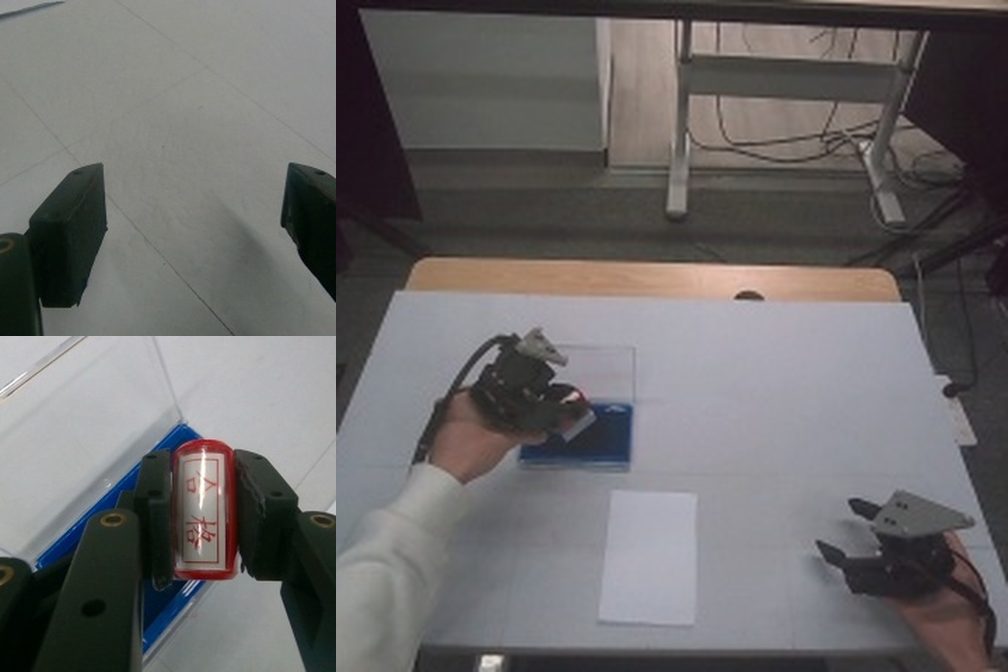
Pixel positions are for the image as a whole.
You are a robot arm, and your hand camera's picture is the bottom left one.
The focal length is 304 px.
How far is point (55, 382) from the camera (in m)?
0.24
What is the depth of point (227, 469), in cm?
10.5
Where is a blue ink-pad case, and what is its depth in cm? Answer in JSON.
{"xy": [174, 607], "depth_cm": 17.2}
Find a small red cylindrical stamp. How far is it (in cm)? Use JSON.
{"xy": [202, 510], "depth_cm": 10.1}
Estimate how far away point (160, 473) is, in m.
0.10
